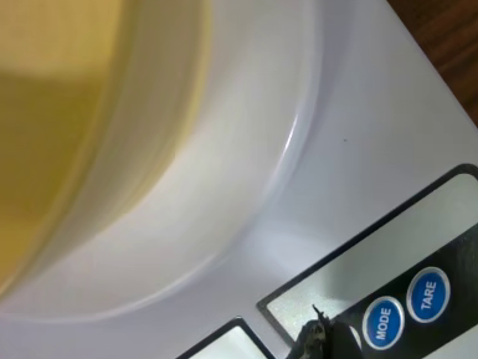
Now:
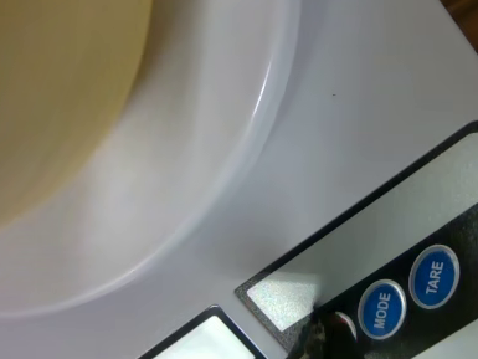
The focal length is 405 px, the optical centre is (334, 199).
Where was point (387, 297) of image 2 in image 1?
[388, 312]
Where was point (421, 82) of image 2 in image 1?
[418, 132]
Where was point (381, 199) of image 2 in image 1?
[384, 228]
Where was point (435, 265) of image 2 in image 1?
[429, 284]
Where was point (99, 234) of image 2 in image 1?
[147, 254]
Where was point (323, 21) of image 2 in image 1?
[338, 81]
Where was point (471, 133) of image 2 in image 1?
[458, 174]
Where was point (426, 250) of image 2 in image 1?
[421, 271]
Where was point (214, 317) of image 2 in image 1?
[237, 327]
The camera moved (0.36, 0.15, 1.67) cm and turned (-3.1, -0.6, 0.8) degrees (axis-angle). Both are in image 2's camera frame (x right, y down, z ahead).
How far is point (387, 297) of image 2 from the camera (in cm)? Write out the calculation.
In image 1: (388, 312)
Lens distortion: small
Without the rotation = (388, 312) rotated by (3.1, 0.6, -0.8) degrees = (393, 288)
Shift in y = 288 - 297 = -9 px, too small to triangulate
Depth by eye ≈ 9.3 cm
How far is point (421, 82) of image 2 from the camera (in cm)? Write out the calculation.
In image 1: (418, 132)
Lens distortion: small
Without the rotation = (418, 132) rotated by (3.1, 0.6, -0.8) degrees = (422, 108)
Shift in y = 108 - 82 = 26 px
Pixels from centre = 108 - 199 = -91 px
Depth = (focal length × move down - pixels from centre × move ahead) / shift = (405 × 0.15 - (-91) × 1.67) / 26 = (60.75 - (-151.97)) / 26 = 212.72 / 26 = 8.2 cm
